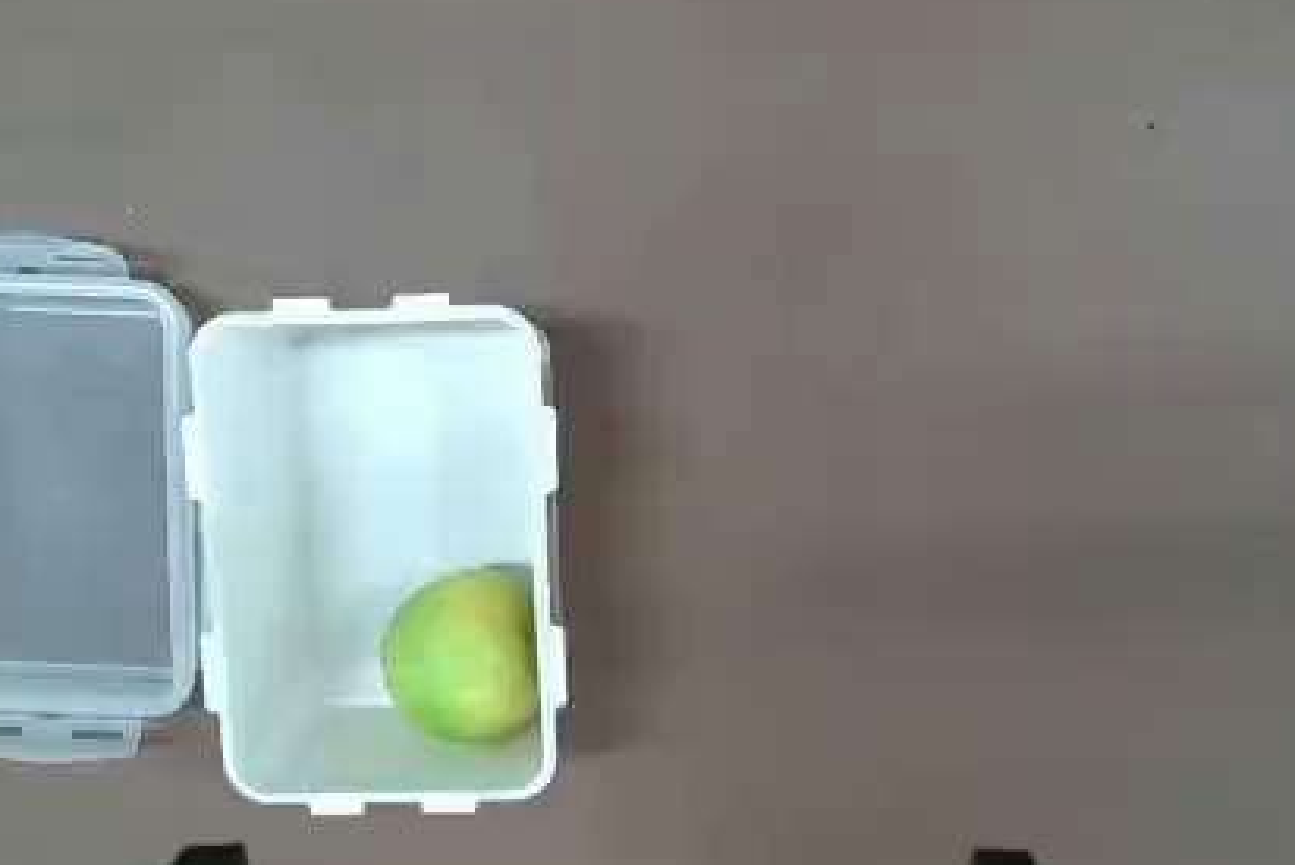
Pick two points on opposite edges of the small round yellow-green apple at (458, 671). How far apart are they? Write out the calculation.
True span ≈ 8.1 cm
Edges: (453, 572), (463, 742)
Span in the image = √((463 - 453)² + (742 - 572)²) = 170 px
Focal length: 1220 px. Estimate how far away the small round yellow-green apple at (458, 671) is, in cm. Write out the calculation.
Depth = focal length · true span / span in the image = 1220 · 8.1 / 170 = 58.1 cm
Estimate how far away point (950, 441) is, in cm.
62.1
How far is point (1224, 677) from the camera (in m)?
0.638
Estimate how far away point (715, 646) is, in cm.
63.7
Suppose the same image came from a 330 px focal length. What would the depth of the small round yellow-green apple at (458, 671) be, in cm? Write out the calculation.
Depth = focal length · true span / span in the image = 330 · 8.1 / 170 = 15.7 cm
